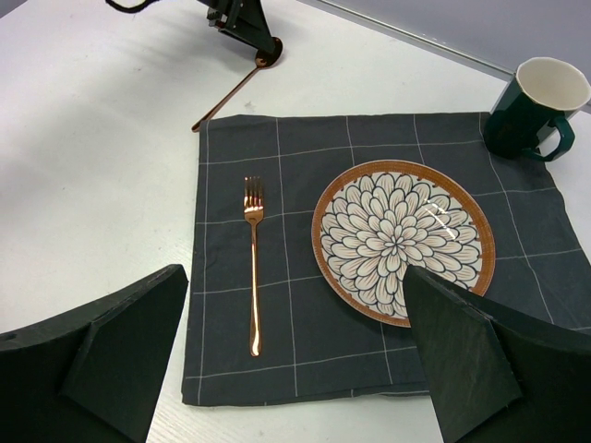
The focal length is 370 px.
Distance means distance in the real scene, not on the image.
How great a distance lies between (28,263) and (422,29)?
0.692 metres

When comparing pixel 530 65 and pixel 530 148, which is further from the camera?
pixel 530 148

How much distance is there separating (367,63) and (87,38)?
1.526 feet

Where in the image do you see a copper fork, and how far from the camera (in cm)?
(253,268), 41.8 cm

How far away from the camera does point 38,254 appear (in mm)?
427

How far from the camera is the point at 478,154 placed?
1.637 feet

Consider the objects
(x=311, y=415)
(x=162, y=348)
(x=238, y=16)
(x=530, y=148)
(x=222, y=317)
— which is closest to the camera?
(x=162, y=348)

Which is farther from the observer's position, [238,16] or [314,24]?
[314,24]

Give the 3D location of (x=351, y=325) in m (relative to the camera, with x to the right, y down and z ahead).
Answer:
(0.063, 0.112, 0.388)

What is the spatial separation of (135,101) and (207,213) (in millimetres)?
229

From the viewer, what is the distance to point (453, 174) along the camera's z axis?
48.2cm

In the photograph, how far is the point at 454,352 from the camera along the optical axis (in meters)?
0.099

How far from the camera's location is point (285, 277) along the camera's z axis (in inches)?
16.23

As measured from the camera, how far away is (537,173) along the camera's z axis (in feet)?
1.584

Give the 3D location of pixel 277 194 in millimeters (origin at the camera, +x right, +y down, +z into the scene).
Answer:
(-19, -33, 464)

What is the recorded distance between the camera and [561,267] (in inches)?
16.73

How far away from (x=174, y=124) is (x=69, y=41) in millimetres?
266

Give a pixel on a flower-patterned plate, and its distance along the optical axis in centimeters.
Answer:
(403, 242), 43.1 centimeters

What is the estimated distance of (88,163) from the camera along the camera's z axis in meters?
0.486
